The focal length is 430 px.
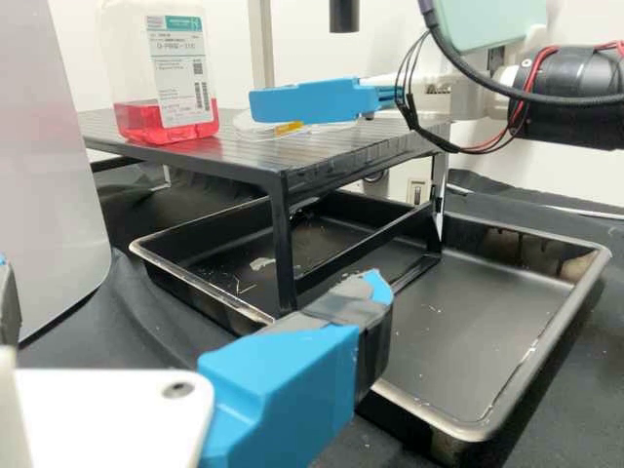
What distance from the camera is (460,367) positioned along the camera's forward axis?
34.4 centimetres

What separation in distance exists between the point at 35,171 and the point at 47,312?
0.425 feet

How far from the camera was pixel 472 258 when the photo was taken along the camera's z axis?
0.507 m

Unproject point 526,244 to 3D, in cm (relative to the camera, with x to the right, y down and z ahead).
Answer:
(22.9, 0.9, 46.5)

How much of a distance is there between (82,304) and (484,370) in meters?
0.378

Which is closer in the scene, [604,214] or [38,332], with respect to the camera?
[38,332]

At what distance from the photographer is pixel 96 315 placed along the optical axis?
419mm

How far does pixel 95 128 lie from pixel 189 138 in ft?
0.576

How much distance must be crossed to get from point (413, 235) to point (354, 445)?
0.322 meters

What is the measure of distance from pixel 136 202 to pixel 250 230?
298mm

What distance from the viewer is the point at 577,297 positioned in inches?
13.63

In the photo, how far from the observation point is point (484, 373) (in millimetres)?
336

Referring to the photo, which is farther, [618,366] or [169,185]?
[169,185]

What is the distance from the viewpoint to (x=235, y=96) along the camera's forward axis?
1.089 meters

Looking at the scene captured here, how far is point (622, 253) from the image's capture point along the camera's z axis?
1.675 feet

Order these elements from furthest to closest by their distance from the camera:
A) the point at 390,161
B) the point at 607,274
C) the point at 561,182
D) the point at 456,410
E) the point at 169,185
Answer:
the point at 169,185 → the point at 561,182 → the point at 607,274 → the point at 390,161 → the point at 456,410

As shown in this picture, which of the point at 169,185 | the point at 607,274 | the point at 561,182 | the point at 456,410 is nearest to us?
the point at 456,410

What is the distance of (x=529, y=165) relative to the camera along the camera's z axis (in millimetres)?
761

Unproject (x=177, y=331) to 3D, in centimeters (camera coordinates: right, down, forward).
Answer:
(-11.2, 8.2, 37.3)

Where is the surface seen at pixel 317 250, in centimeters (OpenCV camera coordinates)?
(1.0, 1.9, 55.3)

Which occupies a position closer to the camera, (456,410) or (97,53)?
(456,410)

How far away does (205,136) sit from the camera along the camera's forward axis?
1.392 ft

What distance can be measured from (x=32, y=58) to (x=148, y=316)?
239mm
